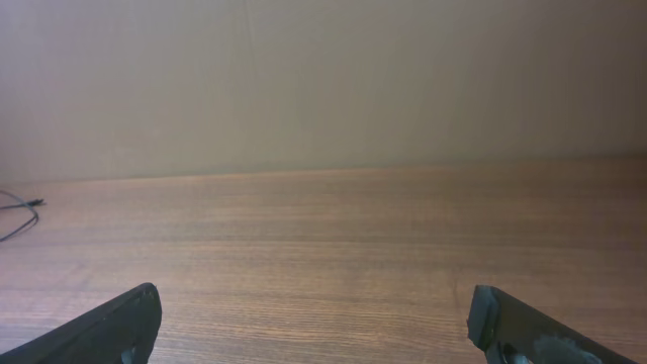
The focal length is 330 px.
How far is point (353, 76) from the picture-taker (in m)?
0.57

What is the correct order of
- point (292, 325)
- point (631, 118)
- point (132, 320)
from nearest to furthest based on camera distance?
point (132, 320) → point (292, 325) → point (631, 118)

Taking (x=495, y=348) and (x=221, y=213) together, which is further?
(x=221, y=213)

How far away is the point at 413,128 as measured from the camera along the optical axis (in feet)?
1.94

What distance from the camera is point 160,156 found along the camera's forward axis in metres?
0.70

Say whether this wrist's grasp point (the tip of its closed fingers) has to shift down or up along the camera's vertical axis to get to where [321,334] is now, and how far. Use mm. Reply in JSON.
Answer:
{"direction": "down", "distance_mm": 107}

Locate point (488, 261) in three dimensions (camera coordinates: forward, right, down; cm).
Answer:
(36.3, 18.8, 8.9)

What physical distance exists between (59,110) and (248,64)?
0.44 metres

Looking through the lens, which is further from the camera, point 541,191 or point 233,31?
point 233,31

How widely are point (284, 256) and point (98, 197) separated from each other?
1.514ft

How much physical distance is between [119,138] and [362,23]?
1.788ft

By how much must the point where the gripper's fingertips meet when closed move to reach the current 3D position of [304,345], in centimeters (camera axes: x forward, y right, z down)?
(19.9, -1.4, 11.3)

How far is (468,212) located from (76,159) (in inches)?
31.93

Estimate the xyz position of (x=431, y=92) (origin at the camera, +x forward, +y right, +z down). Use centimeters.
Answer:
(56.0, 19.0, -15.2)

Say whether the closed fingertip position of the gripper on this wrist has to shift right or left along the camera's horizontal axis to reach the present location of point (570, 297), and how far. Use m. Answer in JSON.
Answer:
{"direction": "right", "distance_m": 0.236}

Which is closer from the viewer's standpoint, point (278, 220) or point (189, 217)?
point (278, 220)

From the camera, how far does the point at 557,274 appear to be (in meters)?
0.33

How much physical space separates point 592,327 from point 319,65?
19.48 inches

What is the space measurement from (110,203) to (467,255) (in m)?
0.61

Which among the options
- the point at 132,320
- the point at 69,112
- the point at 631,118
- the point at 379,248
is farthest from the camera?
the point at 69,112

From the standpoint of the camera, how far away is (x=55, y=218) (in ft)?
1.92

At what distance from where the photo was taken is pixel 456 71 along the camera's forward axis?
21.21 inches

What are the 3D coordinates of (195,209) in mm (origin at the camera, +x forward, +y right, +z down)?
(553, -210, 48)

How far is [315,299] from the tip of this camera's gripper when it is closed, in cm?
26.2

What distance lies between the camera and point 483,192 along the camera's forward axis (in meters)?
0.49

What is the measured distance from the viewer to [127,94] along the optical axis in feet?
2.12

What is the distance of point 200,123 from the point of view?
25.57 inches
